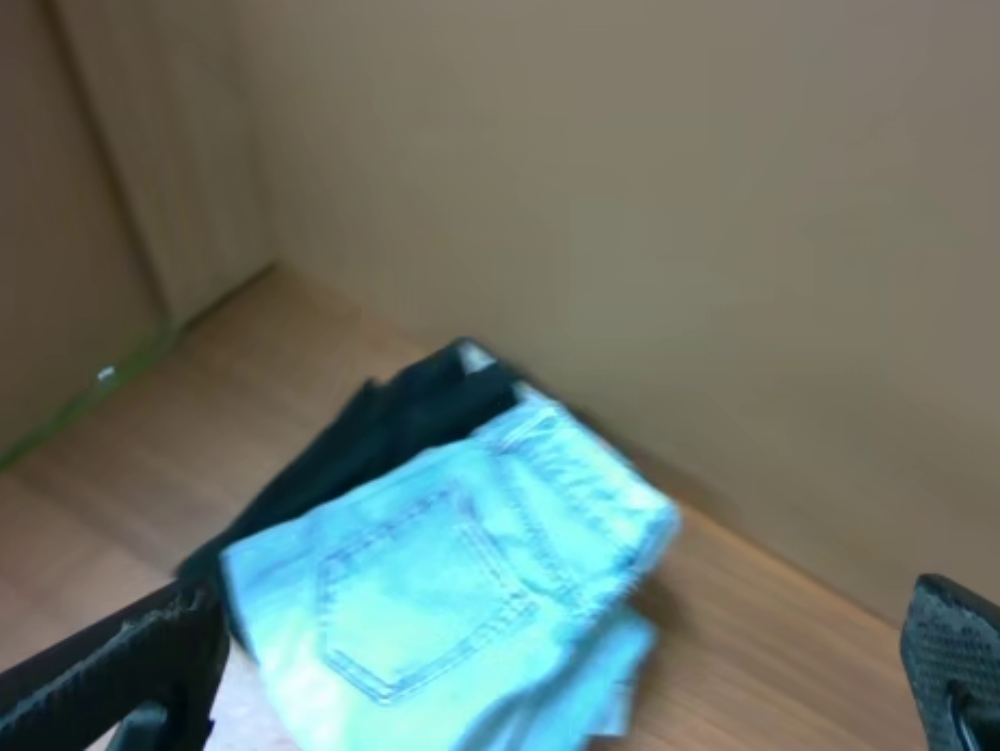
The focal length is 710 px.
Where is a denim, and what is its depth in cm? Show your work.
Location: (427, 598)
Opposite edges: (278, 707), (676, 511)
Apparent size = sqrt((676 - 278)^2 + (707 - 511)^2) = 444 px
Actual size: about 27.7 cm
Depth = focal length * actual size / apparent size = 710 * 27.7 / 444 = 44.3 cm
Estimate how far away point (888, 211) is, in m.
0.332
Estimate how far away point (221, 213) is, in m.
0.614
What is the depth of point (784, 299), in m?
0.398
